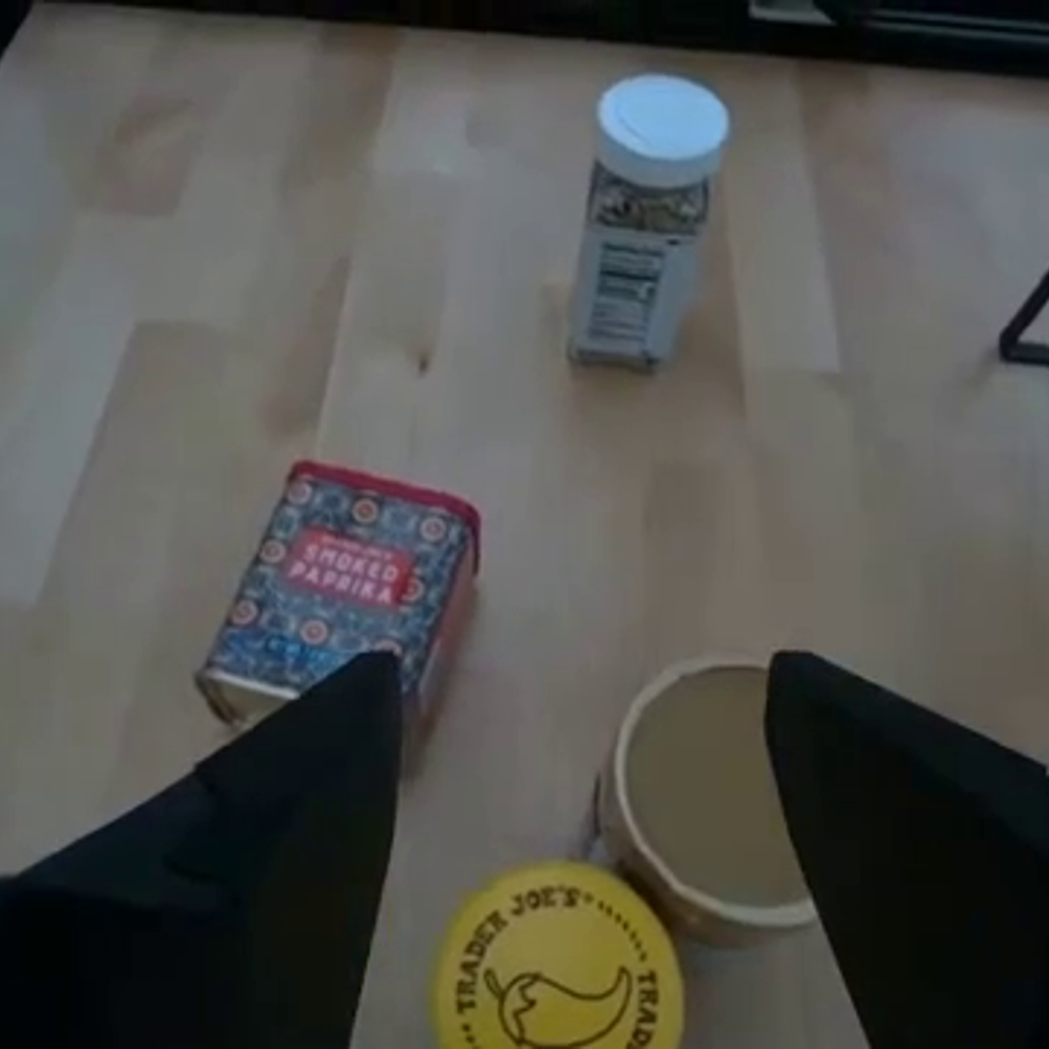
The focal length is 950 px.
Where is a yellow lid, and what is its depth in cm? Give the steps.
Position in the image: (560, 971)
Edge pixels: (441, 955), (674, 955)
Apparent size = 674 - 441 = 233 px
Physical size ≈ 4.4 cm
Distance = focal length * physical size / apparent size = 950 * 4.4 / 233 = 17.9 cm
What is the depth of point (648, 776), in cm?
19.5
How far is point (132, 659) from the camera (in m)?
0.321
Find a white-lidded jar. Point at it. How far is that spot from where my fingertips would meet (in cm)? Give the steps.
Where the fingertips would meet: pixel (586, 691), depth ≈ 10.9 cm
White-lidded jar: pixel (665, 120), depth ≈ 31.6 cm
Ahead = object depth - fingertip depth = 31.6 - 10.9 = 20.7 cm
Right of the fingertips ≈ 4.7 cm
Down from the fingertips ≈ -15.5 cm
Distance = sqrt(ahead^2 + right^2 + down^2) = sqrt(20.7^2 + 4.7^2 + (-15.5)^2) = 26.3 cm
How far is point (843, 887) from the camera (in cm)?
8.7
